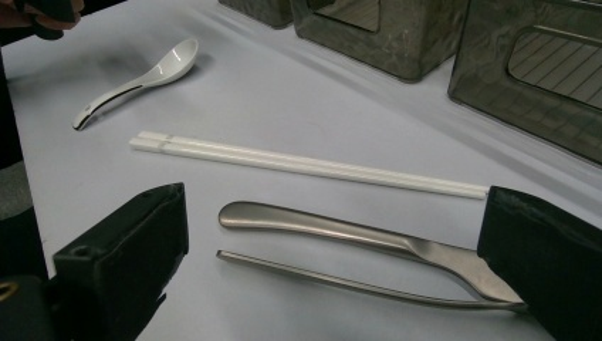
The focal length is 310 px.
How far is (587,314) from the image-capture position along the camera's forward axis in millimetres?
61

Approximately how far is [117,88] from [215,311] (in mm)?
242

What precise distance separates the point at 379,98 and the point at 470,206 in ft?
0.343

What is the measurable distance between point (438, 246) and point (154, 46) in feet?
1.214

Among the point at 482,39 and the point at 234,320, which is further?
the point at 482,39

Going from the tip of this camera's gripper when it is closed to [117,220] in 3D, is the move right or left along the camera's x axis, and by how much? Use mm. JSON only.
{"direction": "left", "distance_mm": 48}

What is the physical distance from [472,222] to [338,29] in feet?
0.619

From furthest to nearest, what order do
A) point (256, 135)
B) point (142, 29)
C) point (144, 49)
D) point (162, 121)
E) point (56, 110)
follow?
point (142, 29), point (144, 49), point (56, 110), point (162, 121), point (256, 135)

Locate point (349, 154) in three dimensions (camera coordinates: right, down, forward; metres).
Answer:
(0.033, -0.011, 0.202)

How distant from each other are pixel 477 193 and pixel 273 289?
4.73 inches

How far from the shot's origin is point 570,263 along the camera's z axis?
6.2cm

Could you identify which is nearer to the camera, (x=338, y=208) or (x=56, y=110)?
(x=338, y=208)

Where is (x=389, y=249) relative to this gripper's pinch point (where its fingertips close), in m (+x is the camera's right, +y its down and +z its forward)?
(0.036, 0.031, 0.041)

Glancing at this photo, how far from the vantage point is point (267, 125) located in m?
0.234

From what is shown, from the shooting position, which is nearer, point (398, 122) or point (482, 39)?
point (482, 39)

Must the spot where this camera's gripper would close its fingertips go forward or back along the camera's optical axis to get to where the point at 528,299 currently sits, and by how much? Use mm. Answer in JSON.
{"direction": "back", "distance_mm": 40}

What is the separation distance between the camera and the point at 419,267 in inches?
5.81

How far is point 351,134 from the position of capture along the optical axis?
0.700 ft

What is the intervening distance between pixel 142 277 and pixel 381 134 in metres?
0.175

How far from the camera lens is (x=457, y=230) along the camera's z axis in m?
0.156

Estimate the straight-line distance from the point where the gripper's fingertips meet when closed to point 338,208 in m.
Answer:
0.068

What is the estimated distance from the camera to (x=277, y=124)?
0.766ft

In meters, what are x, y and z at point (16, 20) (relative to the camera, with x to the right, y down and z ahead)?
(-0.240, -0.127, 0.260)

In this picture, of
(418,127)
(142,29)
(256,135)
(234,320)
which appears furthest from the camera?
(142,29)

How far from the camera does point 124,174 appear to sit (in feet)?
0.750

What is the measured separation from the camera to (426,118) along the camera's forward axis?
210 mm

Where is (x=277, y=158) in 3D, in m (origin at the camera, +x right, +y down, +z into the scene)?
(-0.015, -0.009, 0.210)
